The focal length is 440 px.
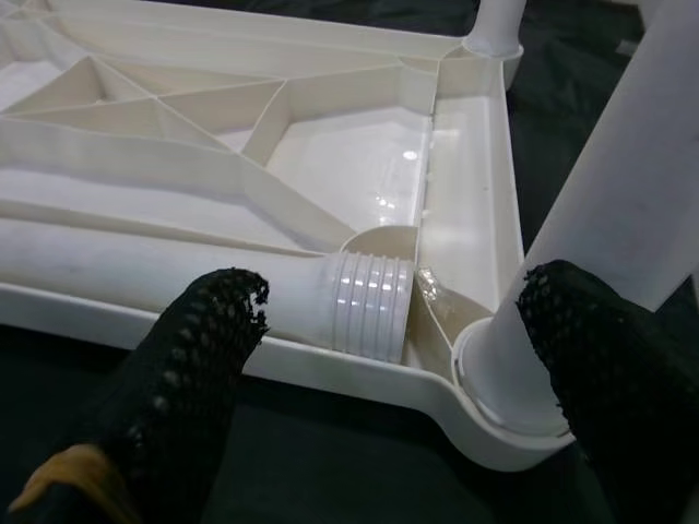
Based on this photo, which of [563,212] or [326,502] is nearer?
[563,212]

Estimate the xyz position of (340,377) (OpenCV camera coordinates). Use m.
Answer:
(-0.002, 0.041, 0.149)

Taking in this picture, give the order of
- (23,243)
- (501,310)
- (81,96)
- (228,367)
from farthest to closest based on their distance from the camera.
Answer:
(81,96)
(23,243)
(501,310)
(228,367)

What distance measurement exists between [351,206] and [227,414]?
0.527ft

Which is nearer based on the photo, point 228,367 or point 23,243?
point 228,367

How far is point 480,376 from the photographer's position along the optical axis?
0.424 feet

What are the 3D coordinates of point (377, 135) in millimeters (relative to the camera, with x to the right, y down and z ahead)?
(20, -75, 273)

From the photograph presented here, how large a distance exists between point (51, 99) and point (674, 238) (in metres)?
0.283

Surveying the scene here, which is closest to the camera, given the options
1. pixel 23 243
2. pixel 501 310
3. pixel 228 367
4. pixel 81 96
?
pixel 228 367

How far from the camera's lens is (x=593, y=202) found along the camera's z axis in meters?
0.094

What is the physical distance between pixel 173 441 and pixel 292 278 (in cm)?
9.3

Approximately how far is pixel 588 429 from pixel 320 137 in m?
0.230

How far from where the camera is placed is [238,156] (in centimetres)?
21.0

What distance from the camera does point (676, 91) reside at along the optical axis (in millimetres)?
76

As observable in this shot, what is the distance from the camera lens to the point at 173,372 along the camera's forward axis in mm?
63

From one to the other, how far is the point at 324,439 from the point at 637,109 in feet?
0.421

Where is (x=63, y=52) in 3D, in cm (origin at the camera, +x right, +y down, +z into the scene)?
(-18.6, -13.5, 29.2)

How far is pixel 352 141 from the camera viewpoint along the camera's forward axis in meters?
0.268

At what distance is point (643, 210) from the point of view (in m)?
0.089

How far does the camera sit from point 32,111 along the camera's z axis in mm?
224

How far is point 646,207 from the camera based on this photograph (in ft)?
0.290

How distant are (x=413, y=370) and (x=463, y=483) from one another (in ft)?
0.136
